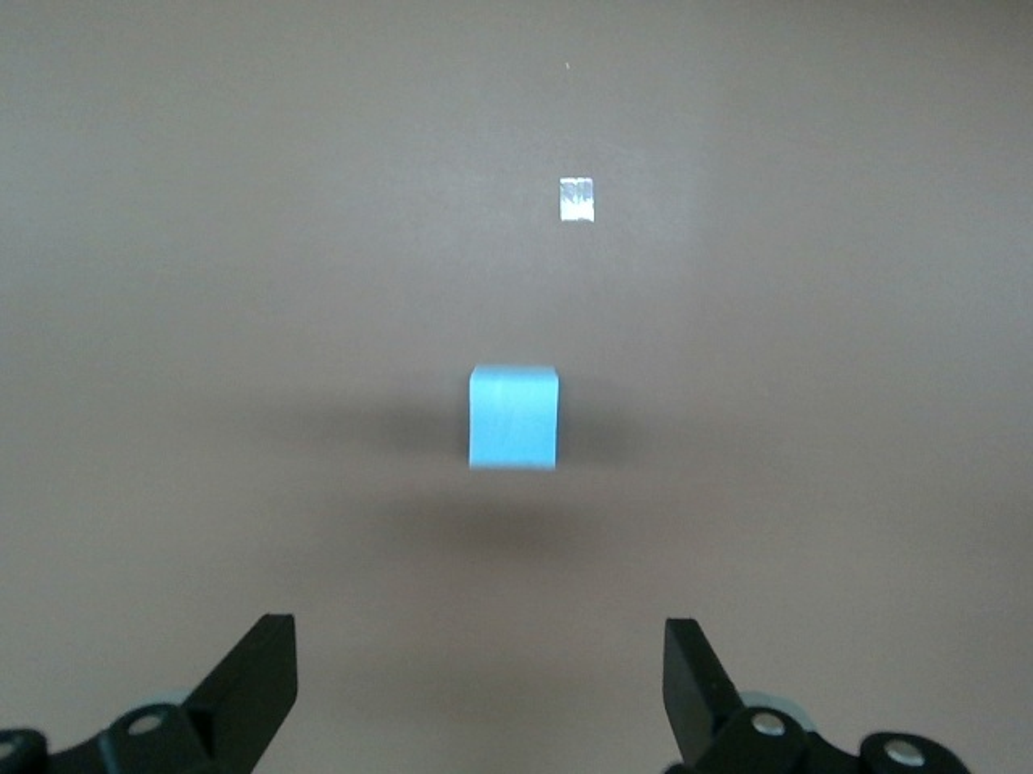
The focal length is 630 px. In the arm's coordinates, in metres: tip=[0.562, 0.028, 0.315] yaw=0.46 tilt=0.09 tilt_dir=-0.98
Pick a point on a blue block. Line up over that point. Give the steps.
Blue block: at (514, 399)
Going straight down, the gripper lands at: (501, 415)
Error right in the image ≈ 0.010 m
Error up in the image ≈ 0.011 m
Image right, in the arm's axes = (cos(yaw), sin(yaw)) = (cos(0.46), sin(0.46)) = (0.896, 0.444)
Image up, in the arm's axes = (-sin(yaw), cos(yaw)) = (-0.444, 0.896)
Move = error right × image right + error up × image up = 0.010 × (0.896, 0.444) + 0.011 × (-0.444, 0.896) = (0.004, 0.014) m
Goal = tip + move = (0.562, 0.028) + (0.004, 0.014) = (0.566, 0.042) m
Length of the move = √(0.004² + 0.014²) = 0.015 m
Already lined up (within 0.02 m)? 0.015 < 0.02, so yes
